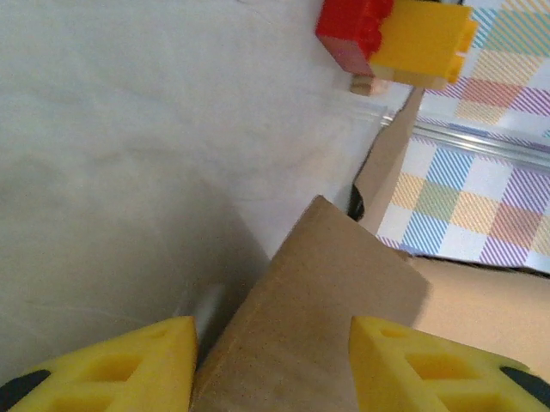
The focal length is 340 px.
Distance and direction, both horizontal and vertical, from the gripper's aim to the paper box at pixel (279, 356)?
0.2 centimeters to the right, 1.5 centimeters down.
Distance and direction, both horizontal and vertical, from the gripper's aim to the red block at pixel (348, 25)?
3.3 centimeters to the right, 7.9 centimeters up.
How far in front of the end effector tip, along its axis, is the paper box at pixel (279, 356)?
0.5 centimeters.
